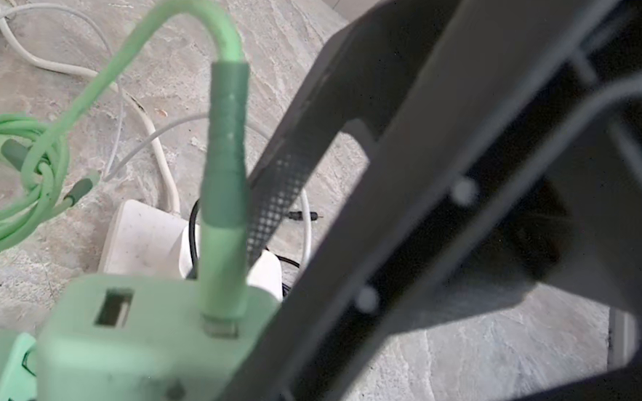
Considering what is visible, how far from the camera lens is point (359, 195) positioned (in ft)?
0.232

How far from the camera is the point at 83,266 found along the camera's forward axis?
0.273 m

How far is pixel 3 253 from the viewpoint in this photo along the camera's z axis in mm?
246

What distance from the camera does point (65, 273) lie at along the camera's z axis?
0.864 feet

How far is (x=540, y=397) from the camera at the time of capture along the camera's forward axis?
77 millimetres

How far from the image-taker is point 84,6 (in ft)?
1.250

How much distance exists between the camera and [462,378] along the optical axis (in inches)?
16.34

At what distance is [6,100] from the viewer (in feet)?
0.954

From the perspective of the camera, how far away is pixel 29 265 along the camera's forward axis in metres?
0.252
